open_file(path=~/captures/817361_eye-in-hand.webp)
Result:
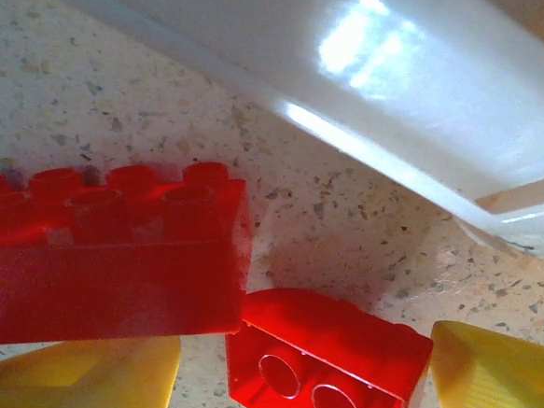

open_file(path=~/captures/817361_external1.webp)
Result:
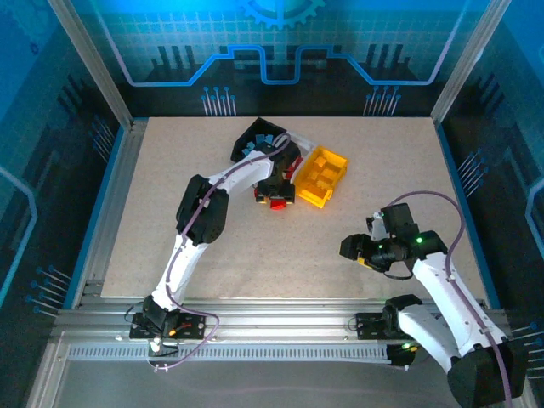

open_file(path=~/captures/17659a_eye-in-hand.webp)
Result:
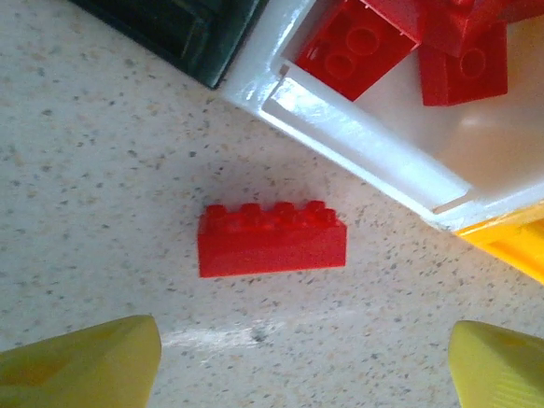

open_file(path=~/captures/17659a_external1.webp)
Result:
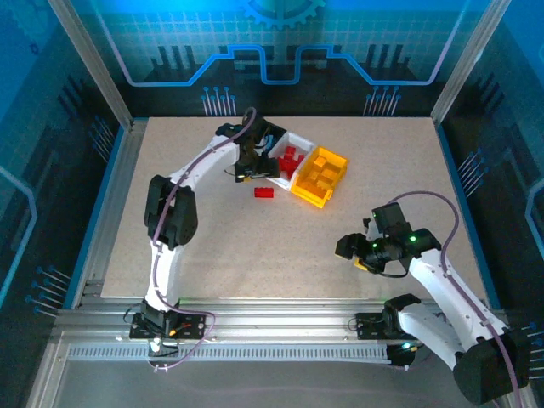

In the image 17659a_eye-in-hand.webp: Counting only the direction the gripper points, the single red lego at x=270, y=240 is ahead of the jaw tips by 6 cm.
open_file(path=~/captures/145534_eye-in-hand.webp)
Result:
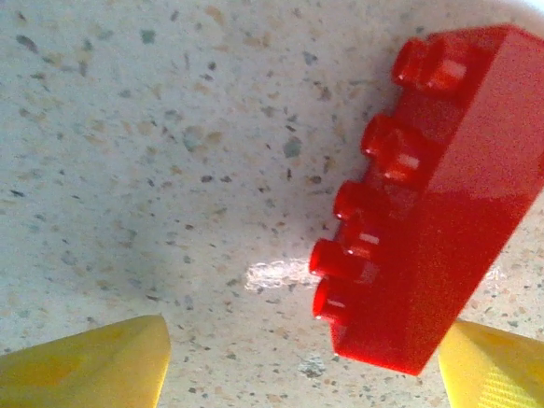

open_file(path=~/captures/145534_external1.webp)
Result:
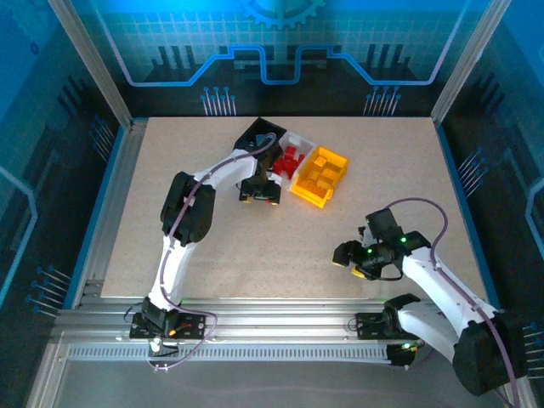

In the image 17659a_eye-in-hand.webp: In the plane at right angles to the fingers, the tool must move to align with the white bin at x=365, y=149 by 2 cm right and 3 cm up.
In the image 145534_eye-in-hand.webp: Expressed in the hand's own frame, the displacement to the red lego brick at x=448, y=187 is 2 cm right, 5 cm up and 1 cm back.
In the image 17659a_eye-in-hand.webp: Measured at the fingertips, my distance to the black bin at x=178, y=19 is 11 cm.
